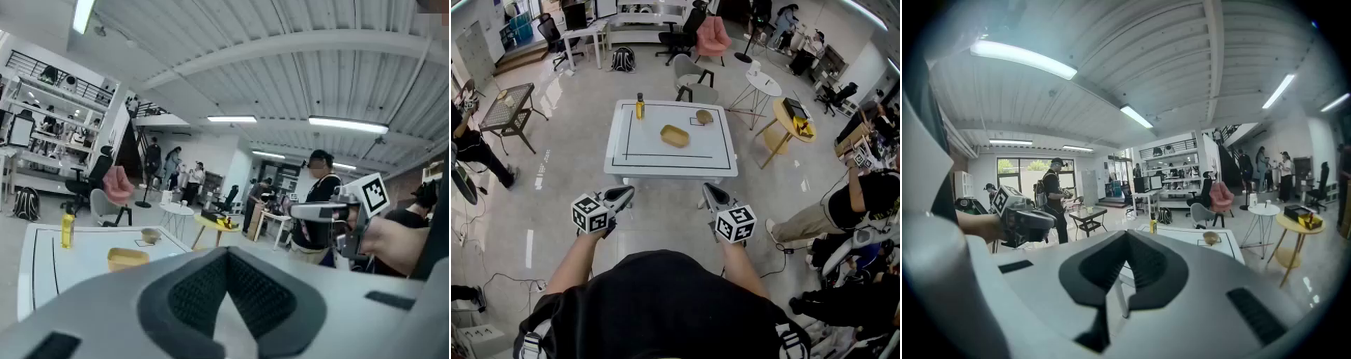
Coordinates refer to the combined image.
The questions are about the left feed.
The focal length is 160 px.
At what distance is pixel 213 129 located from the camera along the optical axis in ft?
16.338

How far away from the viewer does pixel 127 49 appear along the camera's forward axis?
1.944 m

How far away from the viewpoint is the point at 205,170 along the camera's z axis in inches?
199.13

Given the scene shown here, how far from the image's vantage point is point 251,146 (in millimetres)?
5350

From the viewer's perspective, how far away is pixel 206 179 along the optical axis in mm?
5071

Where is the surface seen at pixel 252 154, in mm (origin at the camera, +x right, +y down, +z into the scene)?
(983, -853, 5385)

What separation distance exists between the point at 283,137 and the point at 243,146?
1349 mm

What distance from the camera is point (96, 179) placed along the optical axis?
7.190 feet

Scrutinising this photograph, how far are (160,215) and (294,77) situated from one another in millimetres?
3634

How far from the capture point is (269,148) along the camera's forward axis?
5.088 meters

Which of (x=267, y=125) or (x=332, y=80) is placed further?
(x=267, y=125)

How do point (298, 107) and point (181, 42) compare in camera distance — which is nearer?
point (181, 42)

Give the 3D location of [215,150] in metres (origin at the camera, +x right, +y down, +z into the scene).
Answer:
(-0.306, -0.968, 5.042)

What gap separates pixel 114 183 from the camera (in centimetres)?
278.3

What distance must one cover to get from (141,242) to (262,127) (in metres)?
3.806

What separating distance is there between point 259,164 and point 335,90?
11.563ft

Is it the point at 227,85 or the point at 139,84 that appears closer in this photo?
the point at 227,85
